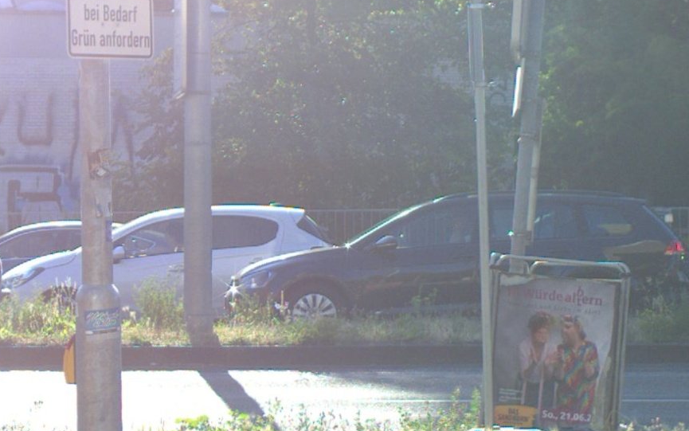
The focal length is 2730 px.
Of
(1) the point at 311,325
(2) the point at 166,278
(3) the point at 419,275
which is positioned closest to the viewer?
(1) the point at 311,325

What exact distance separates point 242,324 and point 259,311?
0.57 metres

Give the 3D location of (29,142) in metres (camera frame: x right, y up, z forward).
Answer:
(-5.84, 1.36, 50.50)

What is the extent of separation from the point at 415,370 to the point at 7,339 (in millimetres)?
3496

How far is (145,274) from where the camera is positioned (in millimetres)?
29620

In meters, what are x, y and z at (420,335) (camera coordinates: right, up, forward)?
(0.64, -1.01, 23.14)

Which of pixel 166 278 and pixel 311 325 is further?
pixel 166 278

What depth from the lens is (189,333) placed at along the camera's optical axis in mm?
23850

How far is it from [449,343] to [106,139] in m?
28.6

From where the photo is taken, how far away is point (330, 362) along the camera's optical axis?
22.8 metres

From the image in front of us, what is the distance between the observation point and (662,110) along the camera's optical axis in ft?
162

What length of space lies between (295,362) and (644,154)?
26867 mm

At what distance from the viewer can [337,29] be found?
1628 inches

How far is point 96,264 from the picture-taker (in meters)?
29.6

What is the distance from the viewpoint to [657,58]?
52347 millimetres

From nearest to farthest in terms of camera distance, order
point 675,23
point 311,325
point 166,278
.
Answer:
1. point 311,325
2. point 166,278
3. point 675,23

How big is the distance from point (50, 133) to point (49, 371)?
28.9m

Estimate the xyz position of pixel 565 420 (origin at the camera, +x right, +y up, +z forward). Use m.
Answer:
(1.12, -1.03, 13.90)

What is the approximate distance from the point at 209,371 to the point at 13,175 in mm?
28796

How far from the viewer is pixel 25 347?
74.5 ft

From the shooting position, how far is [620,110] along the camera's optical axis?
52.3 m
